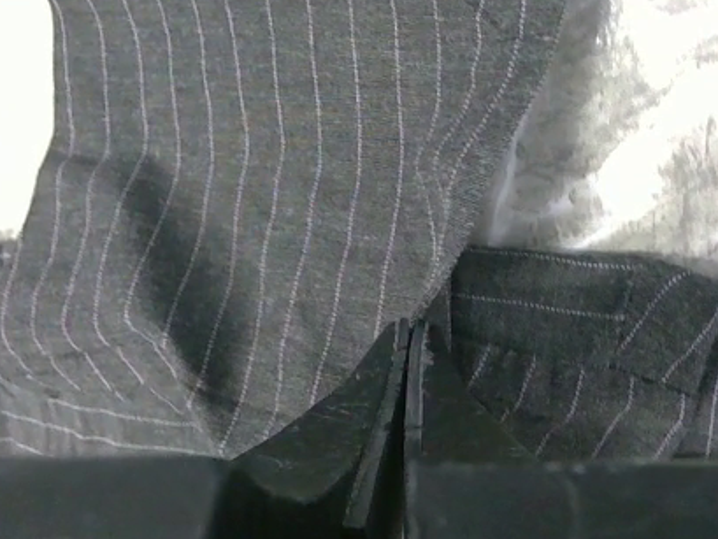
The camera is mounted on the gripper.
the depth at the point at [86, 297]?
Looks like 22 cm.

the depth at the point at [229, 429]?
Looks like 22 cm.

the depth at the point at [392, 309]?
Looks like 18 cm.

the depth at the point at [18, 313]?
Looks like 24 cm.

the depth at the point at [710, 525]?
Looks like 3 cm.

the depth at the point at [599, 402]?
Looks like 16 cm.

